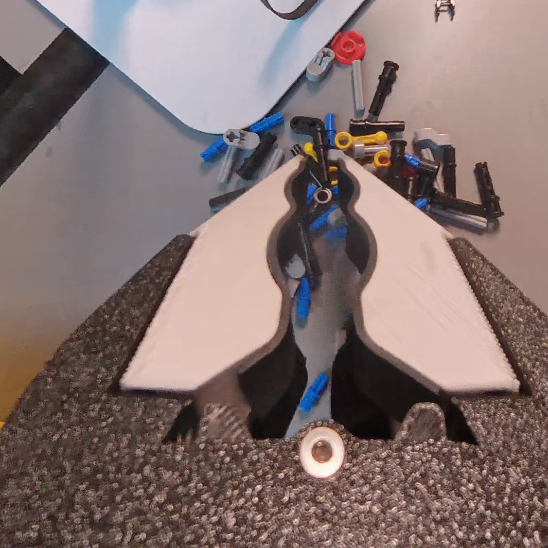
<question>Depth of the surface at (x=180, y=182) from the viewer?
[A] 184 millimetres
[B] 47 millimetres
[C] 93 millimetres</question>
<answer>[A] 184 millimetres</answer>
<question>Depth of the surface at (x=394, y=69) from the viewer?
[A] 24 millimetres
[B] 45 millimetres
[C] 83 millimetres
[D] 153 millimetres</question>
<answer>[D] 153 millimetres</answer>
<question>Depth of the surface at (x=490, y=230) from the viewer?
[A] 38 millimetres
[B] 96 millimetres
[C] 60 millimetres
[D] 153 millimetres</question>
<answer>[D] 153 millimetres</answer>
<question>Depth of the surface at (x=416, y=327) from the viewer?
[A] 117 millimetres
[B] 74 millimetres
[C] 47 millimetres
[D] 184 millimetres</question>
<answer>[B] 74 millimetres</answer>
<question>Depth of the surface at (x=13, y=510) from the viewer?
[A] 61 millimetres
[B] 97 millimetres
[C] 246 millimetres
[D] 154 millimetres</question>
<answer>[A] 61 millimetres</answer>
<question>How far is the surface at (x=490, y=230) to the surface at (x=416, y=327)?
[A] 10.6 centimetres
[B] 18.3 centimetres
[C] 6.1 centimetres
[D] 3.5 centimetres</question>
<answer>[A] 10.6 centimetres</answer>
